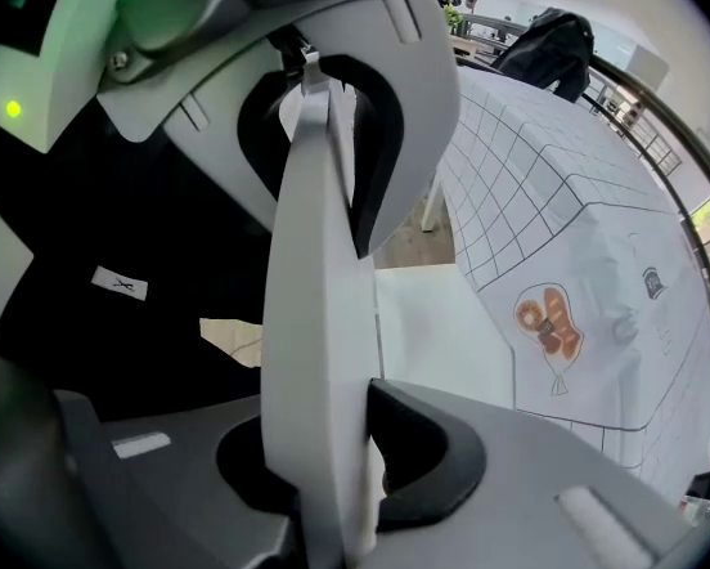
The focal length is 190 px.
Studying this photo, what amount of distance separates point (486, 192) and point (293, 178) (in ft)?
1.49

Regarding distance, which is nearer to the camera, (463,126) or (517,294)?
(517,294)

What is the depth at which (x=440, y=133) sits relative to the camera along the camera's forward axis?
0.05 meters

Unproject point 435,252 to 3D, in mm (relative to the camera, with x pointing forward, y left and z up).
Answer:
(974, -424, 166)

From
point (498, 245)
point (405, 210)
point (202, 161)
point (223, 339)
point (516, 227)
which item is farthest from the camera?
point (223, 339)

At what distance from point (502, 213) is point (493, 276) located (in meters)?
0.13

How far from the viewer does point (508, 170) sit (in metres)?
0.28

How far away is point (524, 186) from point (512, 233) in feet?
0.29

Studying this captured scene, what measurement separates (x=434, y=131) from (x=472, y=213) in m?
0.47

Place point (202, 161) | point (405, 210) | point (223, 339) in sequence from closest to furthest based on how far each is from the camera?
point (202, 161)
point (405, 210)
point (223, 339)

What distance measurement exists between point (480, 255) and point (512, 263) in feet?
0.34

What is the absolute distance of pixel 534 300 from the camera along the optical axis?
265 millimetres

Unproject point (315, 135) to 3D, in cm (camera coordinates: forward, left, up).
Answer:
(8.1, 1.9, 7.4)

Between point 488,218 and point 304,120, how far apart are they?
0.43 metres

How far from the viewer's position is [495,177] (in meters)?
0.32

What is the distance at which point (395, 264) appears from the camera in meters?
0.97

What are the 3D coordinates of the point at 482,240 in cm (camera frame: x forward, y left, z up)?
(39.3, -29.4, 10.1)

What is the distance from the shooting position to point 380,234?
9.0 centimetres

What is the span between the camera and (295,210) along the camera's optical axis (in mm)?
68

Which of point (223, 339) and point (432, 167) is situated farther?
point (223, 339)

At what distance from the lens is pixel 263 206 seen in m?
0.07

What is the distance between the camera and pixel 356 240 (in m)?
0.09
